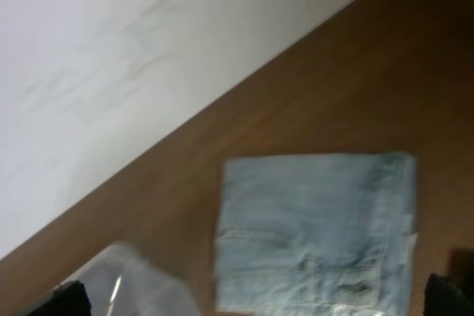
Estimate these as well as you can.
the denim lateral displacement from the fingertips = right by 8.1 centimetres
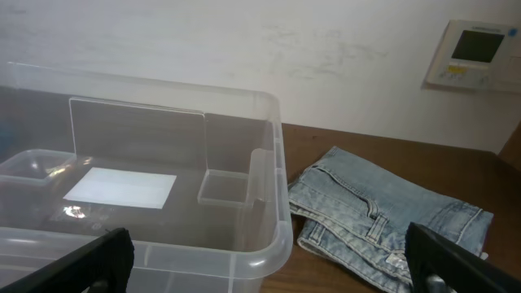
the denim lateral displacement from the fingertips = right by 13.5 centimetres
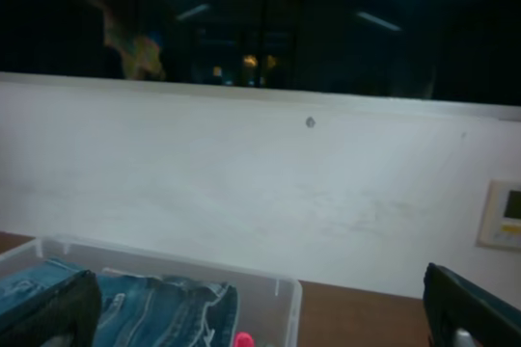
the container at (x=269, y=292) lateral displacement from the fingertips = right by 2.6 centimetres
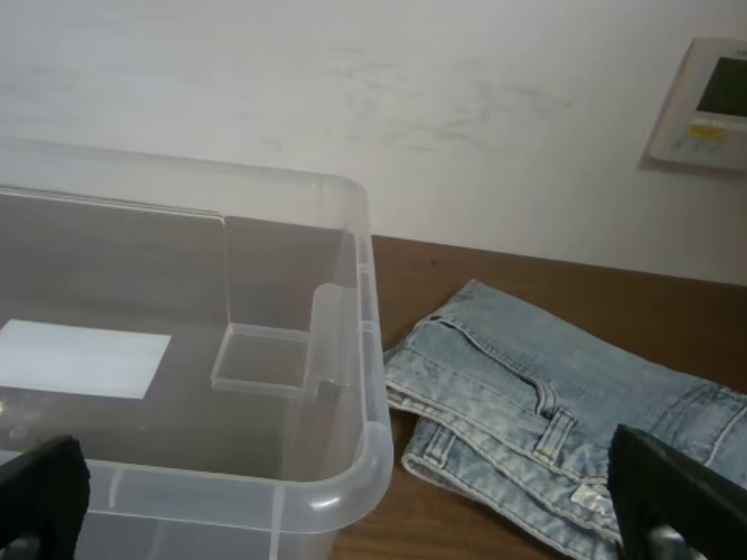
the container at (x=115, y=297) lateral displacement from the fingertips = left by 17.1 centimetres
